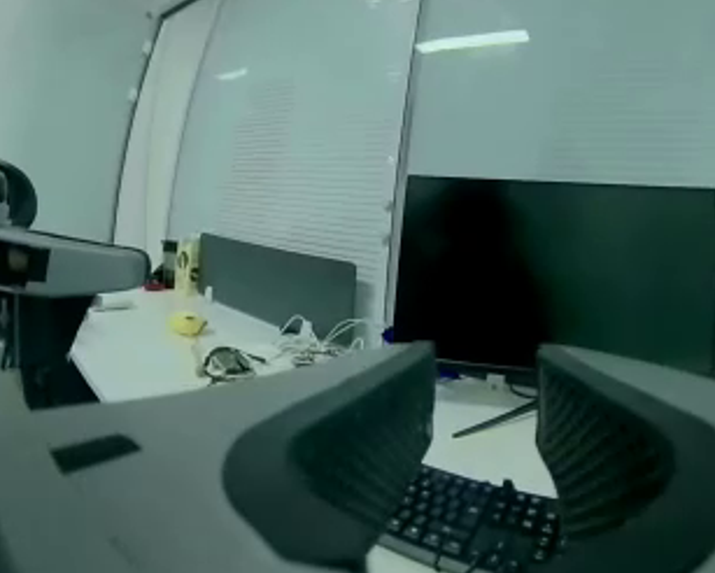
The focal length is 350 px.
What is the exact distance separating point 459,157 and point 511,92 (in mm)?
217

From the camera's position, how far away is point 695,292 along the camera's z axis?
0.448 meters

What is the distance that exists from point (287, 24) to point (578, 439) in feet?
5.163

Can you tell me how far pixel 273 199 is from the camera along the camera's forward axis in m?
1.251

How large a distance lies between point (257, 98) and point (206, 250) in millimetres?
619

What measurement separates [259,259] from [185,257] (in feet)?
1.440

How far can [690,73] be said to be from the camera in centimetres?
44.0

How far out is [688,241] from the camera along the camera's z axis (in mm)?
442

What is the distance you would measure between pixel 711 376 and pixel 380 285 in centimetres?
80.1

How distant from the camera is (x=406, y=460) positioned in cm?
11.6

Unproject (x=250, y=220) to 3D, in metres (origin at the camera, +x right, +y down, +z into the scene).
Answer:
(-0.397, -0.226, 1.334)

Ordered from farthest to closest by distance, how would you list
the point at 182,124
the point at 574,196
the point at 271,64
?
the point at 182,124 → the point at 271,64 → the point at 574,196

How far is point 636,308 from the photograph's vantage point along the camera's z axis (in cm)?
49.9

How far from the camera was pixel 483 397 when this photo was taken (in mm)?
735

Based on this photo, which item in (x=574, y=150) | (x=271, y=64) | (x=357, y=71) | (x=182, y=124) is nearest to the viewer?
(x=574, y=150)

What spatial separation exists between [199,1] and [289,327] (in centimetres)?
200.8

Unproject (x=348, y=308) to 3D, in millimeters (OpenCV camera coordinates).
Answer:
(-25, 60, 1022)

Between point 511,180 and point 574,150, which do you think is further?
point 574,150

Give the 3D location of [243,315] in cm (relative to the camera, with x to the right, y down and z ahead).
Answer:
(-38.4, 10.5, 128.3)

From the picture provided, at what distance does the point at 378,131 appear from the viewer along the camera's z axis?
37.85 inches

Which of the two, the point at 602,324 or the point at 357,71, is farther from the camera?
the point at 357,71

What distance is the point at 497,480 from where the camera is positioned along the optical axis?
1.628 ft

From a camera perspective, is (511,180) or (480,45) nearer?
(511,180)
